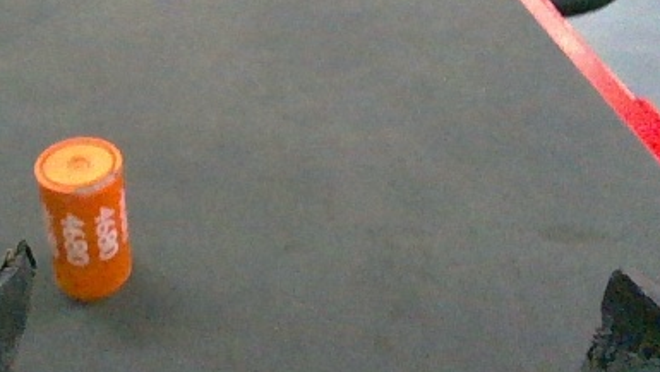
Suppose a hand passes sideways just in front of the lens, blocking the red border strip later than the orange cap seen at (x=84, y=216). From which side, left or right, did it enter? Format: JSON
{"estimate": "left"}
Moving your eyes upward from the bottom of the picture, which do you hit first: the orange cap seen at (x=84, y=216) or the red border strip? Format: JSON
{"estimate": "the orange cap"}
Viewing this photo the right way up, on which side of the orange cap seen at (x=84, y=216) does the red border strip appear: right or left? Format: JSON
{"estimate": "right"}
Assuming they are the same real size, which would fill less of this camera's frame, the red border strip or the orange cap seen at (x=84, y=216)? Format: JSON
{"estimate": "the red border strip"}
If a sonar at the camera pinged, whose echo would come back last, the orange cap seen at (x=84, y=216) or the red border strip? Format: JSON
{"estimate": "the red border strip"}
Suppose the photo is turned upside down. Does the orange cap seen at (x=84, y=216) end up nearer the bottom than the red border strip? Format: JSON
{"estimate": "no"}
